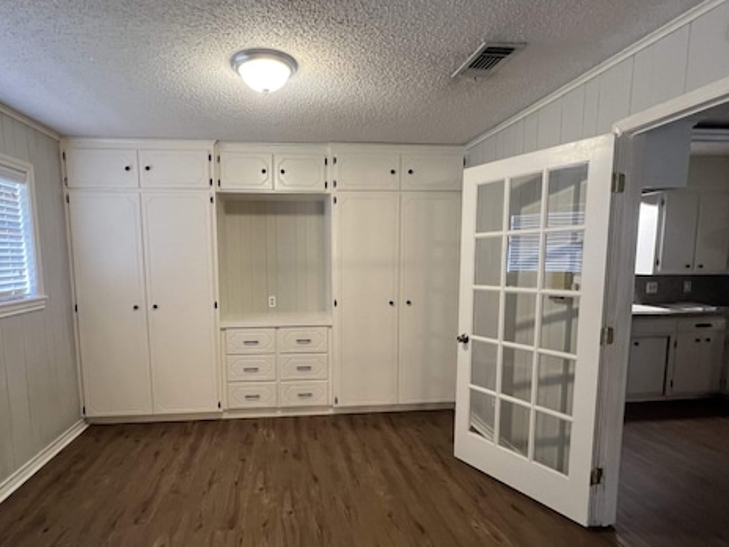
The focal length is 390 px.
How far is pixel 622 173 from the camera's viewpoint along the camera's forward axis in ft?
6.90

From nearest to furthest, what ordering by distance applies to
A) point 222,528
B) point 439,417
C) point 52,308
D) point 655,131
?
point 222,528
point 655,131
point 52,308
point 439,417

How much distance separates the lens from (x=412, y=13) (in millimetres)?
1690

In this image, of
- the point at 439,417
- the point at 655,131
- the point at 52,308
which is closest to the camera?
the point at 655,131

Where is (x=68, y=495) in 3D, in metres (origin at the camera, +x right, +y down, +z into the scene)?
(-1.82, 1.37, 2.08)

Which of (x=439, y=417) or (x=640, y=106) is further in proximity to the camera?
(x=439, y=417)

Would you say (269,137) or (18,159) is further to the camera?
(269,137)

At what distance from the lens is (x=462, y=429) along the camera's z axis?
2.75 meters

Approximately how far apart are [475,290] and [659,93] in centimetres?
132

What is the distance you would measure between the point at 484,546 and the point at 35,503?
254cm

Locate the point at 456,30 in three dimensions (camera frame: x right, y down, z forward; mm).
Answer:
(378, -1042, 1845)

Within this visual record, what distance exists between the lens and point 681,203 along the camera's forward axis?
4.34m

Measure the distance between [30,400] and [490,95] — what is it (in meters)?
3.62

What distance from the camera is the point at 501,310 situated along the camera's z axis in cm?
256

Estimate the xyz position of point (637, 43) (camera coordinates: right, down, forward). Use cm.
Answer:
(121, -102, 201)

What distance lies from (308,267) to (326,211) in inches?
23.2

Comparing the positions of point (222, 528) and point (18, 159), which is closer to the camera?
point (222, 528)

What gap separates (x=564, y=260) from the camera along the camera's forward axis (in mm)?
2295

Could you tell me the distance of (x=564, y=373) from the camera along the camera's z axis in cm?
229

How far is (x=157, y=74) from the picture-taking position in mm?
2043

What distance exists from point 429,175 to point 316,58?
1.80 metres

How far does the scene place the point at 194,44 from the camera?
179 centimetres

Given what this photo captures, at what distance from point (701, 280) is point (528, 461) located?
356cm
